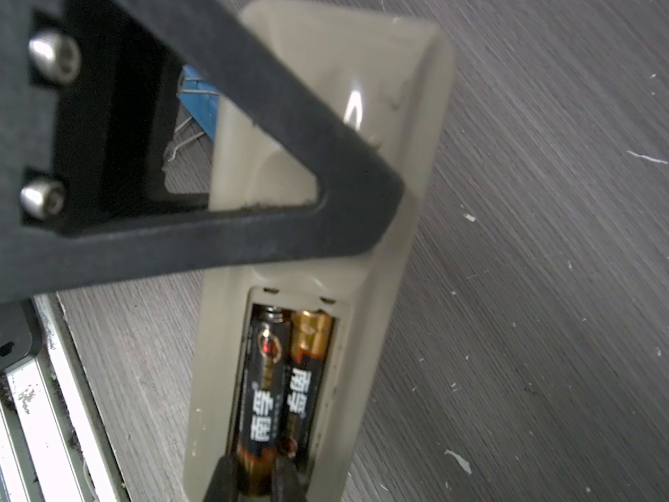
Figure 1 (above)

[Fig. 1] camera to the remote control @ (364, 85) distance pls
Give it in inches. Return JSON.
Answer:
{"value_in": 2.9}
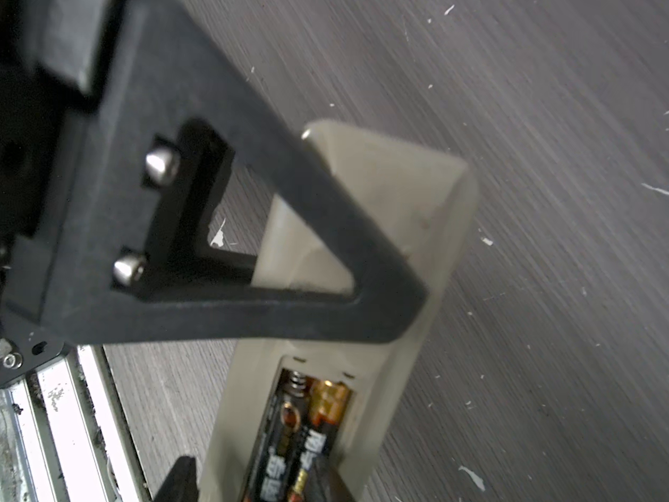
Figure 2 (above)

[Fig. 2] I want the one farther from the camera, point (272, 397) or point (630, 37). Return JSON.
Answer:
{"value": "point (630, 37)"}
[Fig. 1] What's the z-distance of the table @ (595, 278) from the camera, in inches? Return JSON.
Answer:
{"value_in": 9.9}
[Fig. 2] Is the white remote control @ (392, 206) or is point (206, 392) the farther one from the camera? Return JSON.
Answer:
{"value": "point (206, 392)"}
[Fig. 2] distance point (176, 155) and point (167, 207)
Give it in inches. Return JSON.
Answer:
{"value_in": 0.4}
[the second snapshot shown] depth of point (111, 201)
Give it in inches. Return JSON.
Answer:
{"value_in": 2.4}
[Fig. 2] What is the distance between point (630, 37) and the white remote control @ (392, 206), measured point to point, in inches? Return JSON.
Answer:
{"value_in": 13.0}
